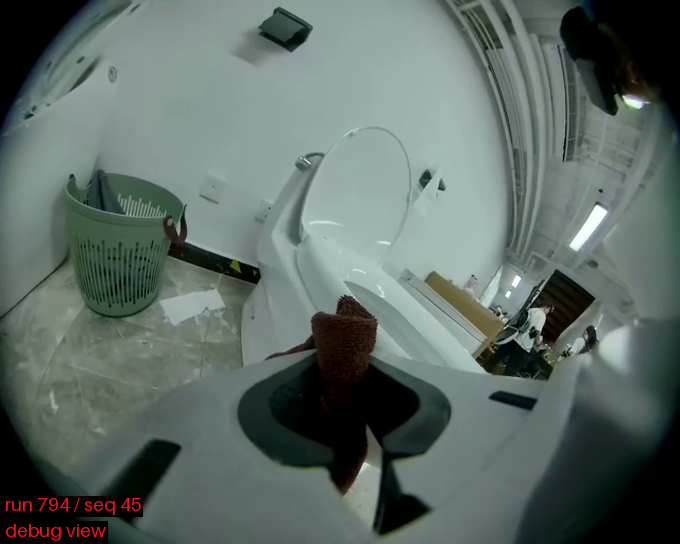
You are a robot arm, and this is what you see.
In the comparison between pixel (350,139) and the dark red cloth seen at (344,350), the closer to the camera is the dark red cloth seen at (344,350).
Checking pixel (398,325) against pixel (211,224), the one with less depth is pixel (398,325).
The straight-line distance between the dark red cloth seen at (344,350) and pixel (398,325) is 333 millimetres.
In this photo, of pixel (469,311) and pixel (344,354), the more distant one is pixel (469,311).
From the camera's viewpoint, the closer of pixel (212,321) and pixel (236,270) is pixel (212,321).
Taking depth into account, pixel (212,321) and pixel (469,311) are 1749 millimetres apart.
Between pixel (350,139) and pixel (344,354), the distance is 470 millimetres.
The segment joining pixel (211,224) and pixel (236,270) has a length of 246 millimetres.
